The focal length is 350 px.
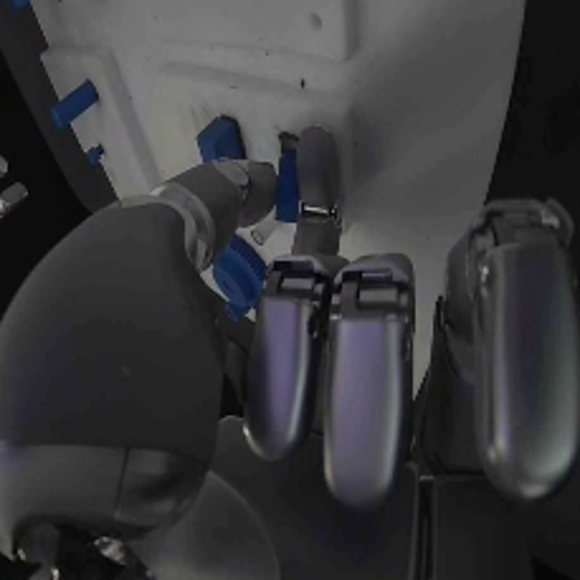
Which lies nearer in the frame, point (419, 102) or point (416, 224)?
point (419, 102)

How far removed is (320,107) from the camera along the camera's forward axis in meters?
0.116

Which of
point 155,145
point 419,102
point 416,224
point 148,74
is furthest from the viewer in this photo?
point 155,145

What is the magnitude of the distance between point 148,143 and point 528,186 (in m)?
0.246

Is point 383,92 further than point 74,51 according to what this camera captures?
No

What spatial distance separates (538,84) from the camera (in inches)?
3.05

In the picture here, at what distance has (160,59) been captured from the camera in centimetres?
16.5

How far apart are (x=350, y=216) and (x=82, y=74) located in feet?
0.738

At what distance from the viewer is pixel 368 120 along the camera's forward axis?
0.385ft

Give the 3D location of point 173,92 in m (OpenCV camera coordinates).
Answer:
(-0.061, -0.084, 0.163)

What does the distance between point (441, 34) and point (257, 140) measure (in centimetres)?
8.9

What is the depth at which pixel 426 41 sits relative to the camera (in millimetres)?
87

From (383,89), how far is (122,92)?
0.192 metres

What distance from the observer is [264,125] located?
0.139 m

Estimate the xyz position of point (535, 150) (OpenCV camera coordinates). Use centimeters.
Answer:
(7.9, -3.1, 9.1)

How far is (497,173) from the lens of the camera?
0.105m

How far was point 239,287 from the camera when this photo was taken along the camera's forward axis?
0.245m

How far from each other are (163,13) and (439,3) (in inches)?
4.71

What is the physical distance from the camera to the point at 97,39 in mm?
191

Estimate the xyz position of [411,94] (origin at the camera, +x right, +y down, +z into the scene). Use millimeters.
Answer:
(41, -49, 101)

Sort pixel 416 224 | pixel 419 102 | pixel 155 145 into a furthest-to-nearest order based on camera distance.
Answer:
pixel 155 145 > pixel 416 224 > pixel 419 102

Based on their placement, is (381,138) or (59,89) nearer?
(381,138)
